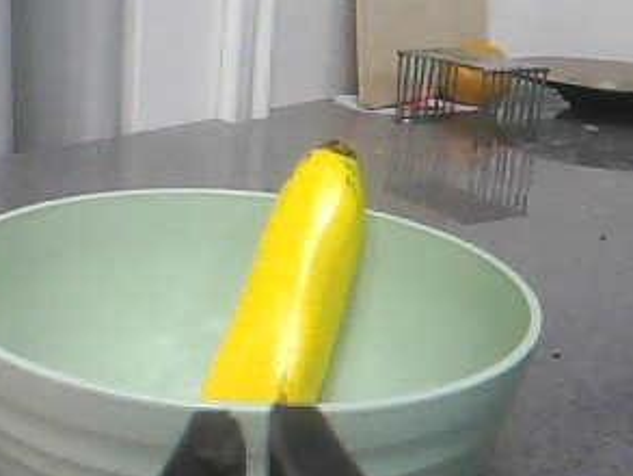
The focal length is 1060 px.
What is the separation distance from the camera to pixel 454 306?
39.9 cm

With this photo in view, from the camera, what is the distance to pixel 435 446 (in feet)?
0.963

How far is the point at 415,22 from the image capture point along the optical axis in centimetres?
115.7

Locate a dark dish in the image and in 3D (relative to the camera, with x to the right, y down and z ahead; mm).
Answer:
(621, 85), at (344, -173, 1233)

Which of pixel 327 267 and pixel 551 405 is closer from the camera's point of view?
pixel 327 267

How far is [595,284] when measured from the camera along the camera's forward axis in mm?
701

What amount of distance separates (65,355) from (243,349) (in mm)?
77

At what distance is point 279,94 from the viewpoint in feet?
3.514

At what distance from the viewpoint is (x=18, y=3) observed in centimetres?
82.5

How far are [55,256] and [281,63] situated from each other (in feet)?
2.238

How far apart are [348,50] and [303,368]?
0.817 m

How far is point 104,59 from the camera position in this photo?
900 mm

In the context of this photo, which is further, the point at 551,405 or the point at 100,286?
the point at 551,405

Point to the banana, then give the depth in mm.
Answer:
(297, 286), 384 mm

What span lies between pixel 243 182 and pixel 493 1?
0.637 metres

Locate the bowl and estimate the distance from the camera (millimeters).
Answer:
(83, 384), 269 millimeters

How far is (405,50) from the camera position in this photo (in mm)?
1126

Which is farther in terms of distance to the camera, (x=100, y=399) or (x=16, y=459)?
(x=16, y=459)

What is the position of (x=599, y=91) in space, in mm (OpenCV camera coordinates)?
(321, -166, 1238)

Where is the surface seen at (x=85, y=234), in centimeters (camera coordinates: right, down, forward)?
(-9.2, -0.1, 41.9)

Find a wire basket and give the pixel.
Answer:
[469,85]
